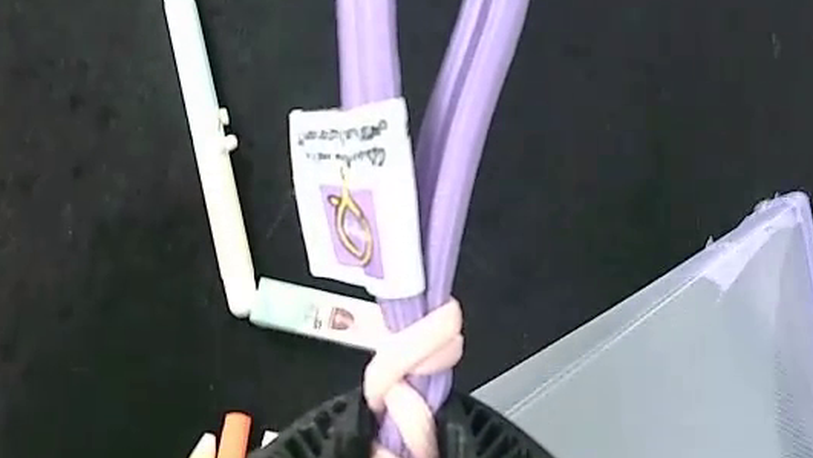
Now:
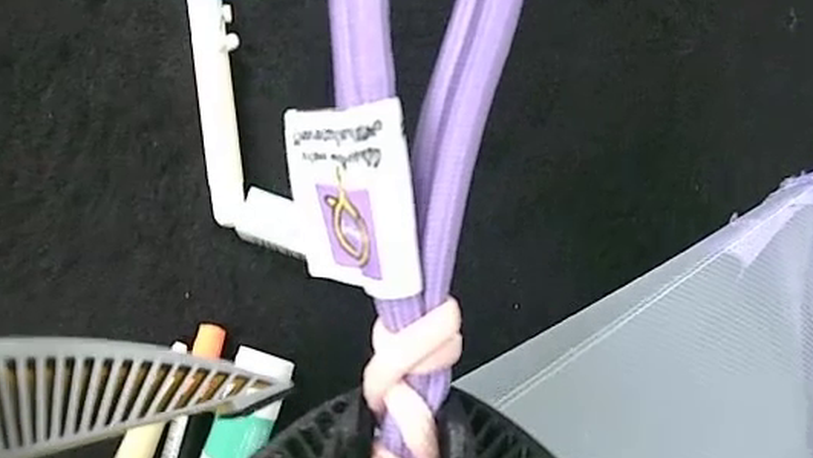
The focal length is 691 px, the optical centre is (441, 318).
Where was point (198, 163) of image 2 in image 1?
[210, 258]
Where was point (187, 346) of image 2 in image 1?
[215, 436]
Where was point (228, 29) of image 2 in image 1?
[227, 131]
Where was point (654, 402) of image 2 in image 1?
[675, 445]
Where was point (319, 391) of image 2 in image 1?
out of view
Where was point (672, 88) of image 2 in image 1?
[661, 129]
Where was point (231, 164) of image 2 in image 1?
[241, 257]
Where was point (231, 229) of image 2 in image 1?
[246, 318]
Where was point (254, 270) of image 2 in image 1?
[272, 354]
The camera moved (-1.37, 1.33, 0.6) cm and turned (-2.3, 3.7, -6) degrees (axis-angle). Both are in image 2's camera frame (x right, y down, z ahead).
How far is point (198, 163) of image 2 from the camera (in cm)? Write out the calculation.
Same point in image 1: (210, 258)
Lens distortion: small
Corrected for the turn = (210, 258) rotated by (2.3, -3.7, 6) degrees = (167, 201)
Parallax in y = 201 - 163 = 38 px
Pixels from centre = 201 - 318 = -117 px
Depth = (focal length * move down - pixels from centre * move ahead) / parallax = (691 * 1.33 - (-117) * 0.6) / 38 = (919.03 - (-70.2)) / 38 = 989.23 / 38 = 26.0 cm
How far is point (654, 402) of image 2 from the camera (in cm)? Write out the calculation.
Same point in image 1: (675, 445)
Lens distortion: small
Corrected for the turn = (675, 445) rotated by (2.3, -3.7, 6) degrees = (612, 435)
Parallax in x = 612 - 654 = -42 px
Pixels from centre = 612 - 441 = 171 px
Depth = (focal length * move right - pixels from centre * move ahead) / parallax = (691 * (-1.37) - 171 * 0.6) / (-42) = (-946.67 - 102.6) / (-42) = -1049.27 / (-42) = 25.0 cm
